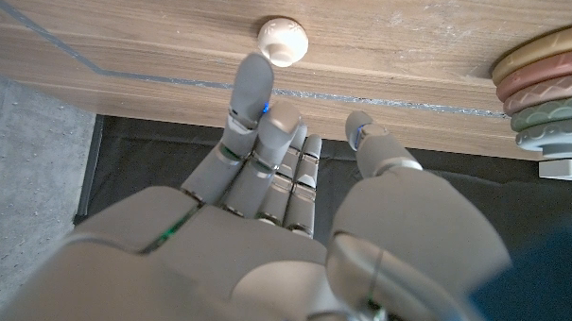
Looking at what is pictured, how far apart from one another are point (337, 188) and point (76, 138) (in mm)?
695

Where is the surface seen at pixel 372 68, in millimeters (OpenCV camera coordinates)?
(107, -104, 264)

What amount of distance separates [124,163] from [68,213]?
0.173m

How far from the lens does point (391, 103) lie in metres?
0.350

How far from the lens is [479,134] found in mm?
452

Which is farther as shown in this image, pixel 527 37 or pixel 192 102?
pixel 192 102

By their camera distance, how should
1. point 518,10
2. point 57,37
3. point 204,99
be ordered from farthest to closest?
1. point 204,99
2. point 57,37
3. point 518,10

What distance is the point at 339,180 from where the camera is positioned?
23.04 inches

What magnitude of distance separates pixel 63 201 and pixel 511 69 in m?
0.858

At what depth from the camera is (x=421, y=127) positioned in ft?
1.456

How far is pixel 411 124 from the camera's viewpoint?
0.428 m

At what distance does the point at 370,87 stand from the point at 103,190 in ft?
2.254

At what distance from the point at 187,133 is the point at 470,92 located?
0.596 meters

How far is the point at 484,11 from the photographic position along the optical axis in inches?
6.98

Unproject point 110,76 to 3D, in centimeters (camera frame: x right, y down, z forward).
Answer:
(-28.7, -12.7, 35.0)

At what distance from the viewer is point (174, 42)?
9.90 inches

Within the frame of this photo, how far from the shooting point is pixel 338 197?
1.896 ft

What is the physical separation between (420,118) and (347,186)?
0.245m

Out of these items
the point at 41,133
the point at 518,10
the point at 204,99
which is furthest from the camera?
the point at 41,133

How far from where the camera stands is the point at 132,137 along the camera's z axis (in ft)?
1.904

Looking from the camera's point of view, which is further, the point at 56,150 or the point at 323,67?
the point at 56,150

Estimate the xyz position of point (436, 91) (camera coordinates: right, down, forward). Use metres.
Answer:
(0.210, -0.089, 0.300)

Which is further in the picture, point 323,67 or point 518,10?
point 323,67
